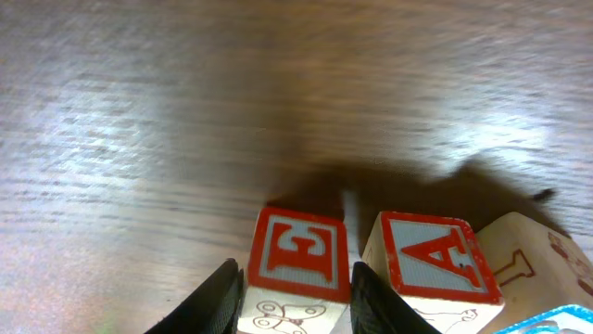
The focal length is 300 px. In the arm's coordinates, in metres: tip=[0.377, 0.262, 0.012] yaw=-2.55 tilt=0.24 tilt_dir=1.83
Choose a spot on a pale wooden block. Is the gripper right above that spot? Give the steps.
Pale wooden block: at (422, 254)
Spot straight below the gripper: (293, 276)
Offset right in the image ~ 0.037 m
Offset up in the image ~ 0.014 m
Image right, in the arm's axes = (cos(yaw), sin(yaw)) = (cos(-2.55), sin(-2.55)) = (-0.830, -0.558)
Image up, in the arm's axes = (-sin(yaw), cos(yaw)) = (0.558, -0.830)
Move = offset right * image right + offset up * image up = 0.037 * (-0.830, -0.558) + 0.014 * (0.558, -0.830) = (-0.023, -0.032) m
Goal = tip + move = (0.377, 0.262) + (-0.023, -0.032) = (0.354, 0.230) m
Distance to move = sqrt((-0.023)**2 + (-0.032)**2) = 0.039 m
Lined up (within 0.02 m)? 0.039 >= 0.02, so no
